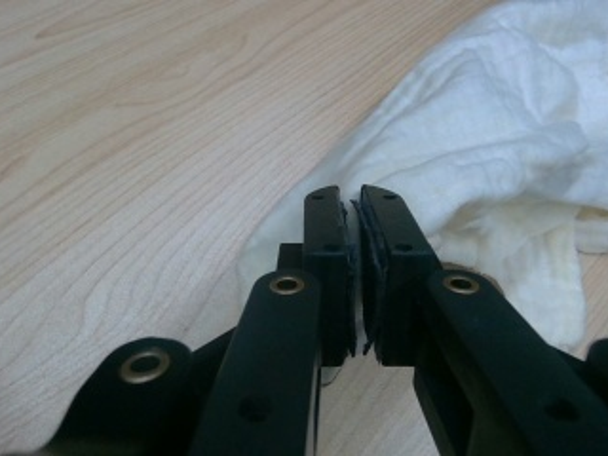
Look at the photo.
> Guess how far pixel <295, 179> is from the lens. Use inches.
It's 7.1 inches away.
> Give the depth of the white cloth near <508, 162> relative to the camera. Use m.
I'd say 0.154 metres.
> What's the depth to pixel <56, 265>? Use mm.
Estimated at 157 millimetres.
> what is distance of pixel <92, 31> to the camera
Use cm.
It's about 21.4 centimetres away.
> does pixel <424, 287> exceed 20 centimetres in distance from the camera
No
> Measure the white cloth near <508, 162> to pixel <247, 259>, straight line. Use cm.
roughly 10.5 centimetres
